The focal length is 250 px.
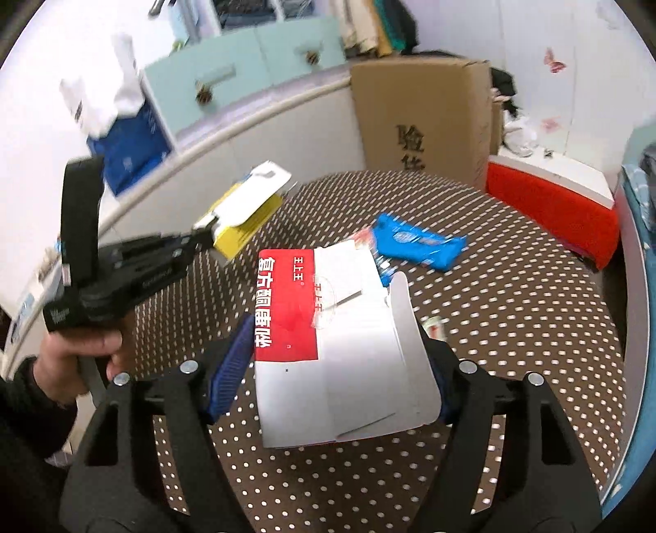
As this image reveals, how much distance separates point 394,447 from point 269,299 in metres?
0.128

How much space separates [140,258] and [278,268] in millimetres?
109

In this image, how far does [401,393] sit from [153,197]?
662mm

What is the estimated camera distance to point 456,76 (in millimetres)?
500

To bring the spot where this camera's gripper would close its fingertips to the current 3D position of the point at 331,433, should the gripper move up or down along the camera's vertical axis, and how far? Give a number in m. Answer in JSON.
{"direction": "down", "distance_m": 0.027}

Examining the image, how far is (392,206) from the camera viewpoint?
295 millimetres

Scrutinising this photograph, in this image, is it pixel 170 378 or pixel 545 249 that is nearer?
pixel 170 378

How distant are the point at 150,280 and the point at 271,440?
0.118m

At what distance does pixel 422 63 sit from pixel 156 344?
0.867 meters

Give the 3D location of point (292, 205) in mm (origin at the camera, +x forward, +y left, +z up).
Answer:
(350, 53, 69)

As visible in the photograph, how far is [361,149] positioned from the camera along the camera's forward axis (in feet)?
3.192

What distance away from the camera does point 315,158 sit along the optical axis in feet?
2.722

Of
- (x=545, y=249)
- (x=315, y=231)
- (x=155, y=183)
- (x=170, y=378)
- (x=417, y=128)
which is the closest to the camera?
(x=170, y=378)

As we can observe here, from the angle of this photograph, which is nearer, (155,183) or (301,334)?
(301,334)

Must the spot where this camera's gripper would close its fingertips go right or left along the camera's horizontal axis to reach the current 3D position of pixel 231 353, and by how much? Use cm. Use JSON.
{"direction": "left", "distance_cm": 3.7}

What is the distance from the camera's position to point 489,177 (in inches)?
37.34

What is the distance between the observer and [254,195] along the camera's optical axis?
0.197m

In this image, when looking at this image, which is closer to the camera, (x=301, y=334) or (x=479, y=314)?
(x=301, y=334)

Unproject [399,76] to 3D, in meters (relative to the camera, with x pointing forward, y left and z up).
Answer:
(0.624, -0.218, 0.552)

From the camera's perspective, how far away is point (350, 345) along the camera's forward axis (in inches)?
3.62

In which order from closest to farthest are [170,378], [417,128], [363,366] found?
[170,378]
[363,366]
[417,128]

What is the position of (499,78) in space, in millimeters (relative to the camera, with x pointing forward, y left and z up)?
(722, -759, 783)

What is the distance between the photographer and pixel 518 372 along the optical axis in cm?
13.2

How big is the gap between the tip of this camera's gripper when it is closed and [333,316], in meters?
0.029

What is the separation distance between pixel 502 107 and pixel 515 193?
1.298 feet

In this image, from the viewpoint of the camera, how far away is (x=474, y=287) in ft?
0.635

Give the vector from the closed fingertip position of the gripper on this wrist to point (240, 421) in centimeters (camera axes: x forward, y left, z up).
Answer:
(3.0, 7.1, -9.6)
